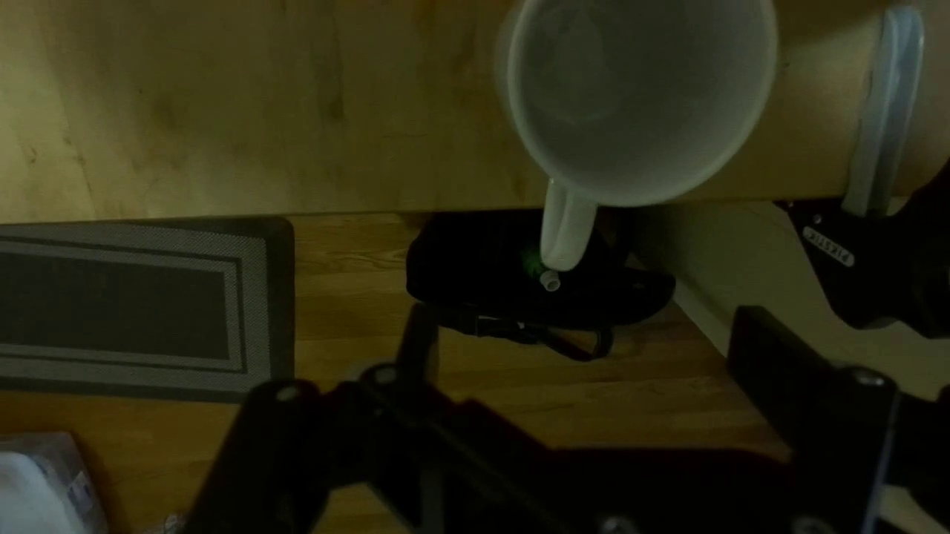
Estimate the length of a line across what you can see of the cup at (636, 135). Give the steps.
Actual span ~ 7.3 cm
Edge pixels: (519, 135), (749, 135)
Span in pixels = 749 - 519 = 230 px
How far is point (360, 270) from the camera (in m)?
1.189
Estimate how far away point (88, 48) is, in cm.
23.7
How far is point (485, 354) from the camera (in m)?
1.294
